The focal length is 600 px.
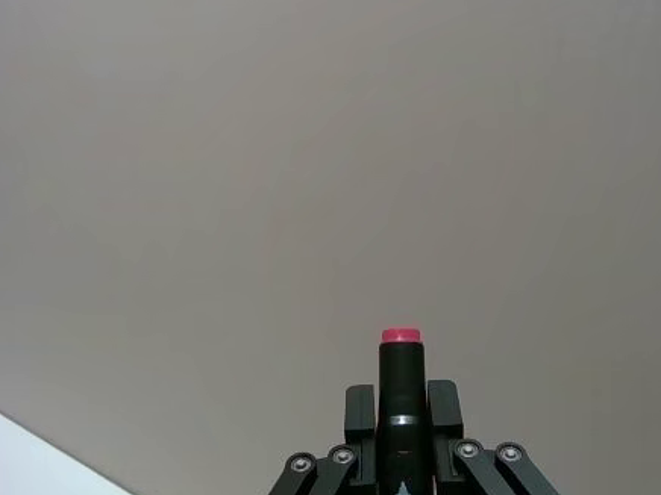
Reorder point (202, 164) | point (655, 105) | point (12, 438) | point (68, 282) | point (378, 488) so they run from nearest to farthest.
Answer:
point (378, 488), point (655, 105), point (202, 164), point (68, 282), point (12, 438)

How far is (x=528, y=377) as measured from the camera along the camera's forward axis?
0.310 meters

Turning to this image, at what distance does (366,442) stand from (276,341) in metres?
0.266

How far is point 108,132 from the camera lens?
46.5cm

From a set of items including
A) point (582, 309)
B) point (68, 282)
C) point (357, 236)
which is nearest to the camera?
point (582, 309)

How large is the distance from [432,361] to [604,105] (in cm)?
16.6

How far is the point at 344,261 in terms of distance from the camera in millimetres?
363

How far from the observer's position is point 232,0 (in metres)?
0.379

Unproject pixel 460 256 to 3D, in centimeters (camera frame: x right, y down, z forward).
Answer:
(7.1, 0.5, 32.0)

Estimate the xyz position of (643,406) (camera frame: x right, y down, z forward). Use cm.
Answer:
(15.2, 7.8, 27.9)

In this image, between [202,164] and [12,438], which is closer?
[202,164]

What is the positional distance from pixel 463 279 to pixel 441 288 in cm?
1.4

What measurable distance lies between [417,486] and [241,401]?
1.032 feet

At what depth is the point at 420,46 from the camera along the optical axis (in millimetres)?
312

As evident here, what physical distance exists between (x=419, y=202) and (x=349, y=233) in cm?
5.1

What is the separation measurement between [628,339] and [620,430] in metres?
0.048

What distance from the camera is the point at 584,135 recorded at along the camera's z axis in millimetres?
272

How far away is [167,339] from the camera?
18.37 inches

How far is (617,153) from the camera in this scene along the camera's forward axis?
26.5 centimetres

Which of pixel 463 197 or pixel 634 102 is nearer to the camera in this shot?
pixel 634 102

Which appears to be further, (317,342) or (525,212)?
(317,342)

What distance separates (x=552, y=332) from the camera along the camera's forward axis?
298mm

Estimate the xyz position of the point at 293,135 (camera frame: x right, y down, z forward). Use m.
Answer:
(-0.022, -0.069, 0.369)
